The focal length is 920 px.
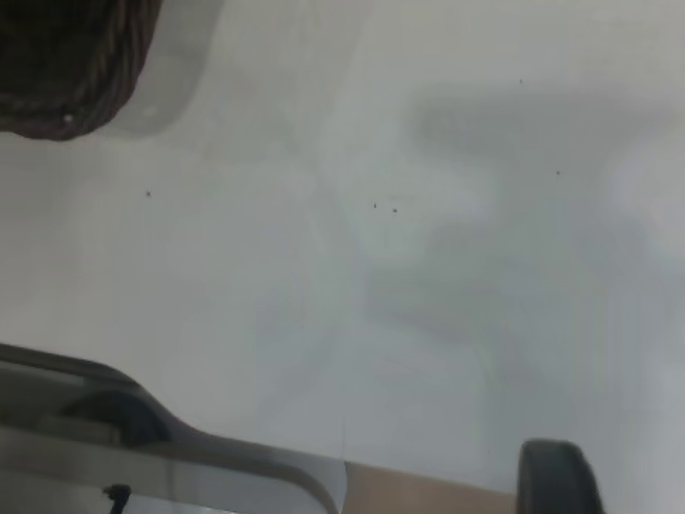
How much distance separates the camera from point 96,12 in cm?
42.4

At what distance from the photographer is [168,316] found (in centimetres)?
45.3

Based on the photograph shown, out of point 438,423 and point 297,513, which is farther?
point 297,513

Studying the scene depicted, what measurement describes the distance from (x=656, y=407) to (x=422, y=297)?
12.7cm

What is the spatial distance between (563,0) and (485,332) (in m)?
0.16

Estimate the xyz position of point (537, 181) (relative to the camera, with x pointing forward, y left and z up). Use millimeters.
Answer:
(438, -93, 36)

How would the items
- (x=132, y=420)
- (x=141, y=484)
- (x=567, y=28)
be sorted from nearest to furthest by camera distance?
(x=567, y=28), (x=141, y=484), (x=132, y=420)

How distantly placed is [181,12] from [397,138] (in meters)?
0.12

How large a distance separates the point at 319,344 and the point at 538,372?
10.9cm

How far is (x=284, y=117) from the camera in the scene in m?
0.44

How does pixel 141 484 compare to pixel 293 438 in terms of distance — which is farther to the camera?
pixel 141 484

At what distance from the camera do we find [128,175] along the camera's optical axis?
0.45 metres

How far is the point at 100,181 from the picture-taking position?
17.58 inches

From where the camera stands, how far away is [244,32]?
43.6cm

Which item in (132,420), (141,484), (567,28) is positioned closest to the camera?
(567,28)

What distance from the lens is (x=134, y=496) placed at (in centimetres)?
75.2

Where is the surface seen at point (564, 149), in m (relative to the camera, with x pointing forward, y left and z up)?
(0.436, -0.105, 0.051)

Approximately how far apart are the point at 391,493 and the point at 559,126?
2.925 feet

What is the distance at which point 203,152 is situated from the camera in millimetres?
443

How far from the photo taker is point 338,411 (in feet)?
1.49

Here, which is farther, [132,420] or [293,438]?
[132,420]

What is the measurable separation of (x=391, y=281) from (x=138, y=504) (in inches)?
15.97

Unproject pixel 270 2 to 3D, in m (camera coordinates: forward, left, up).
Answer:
(0.434, 0.033, 0.118)
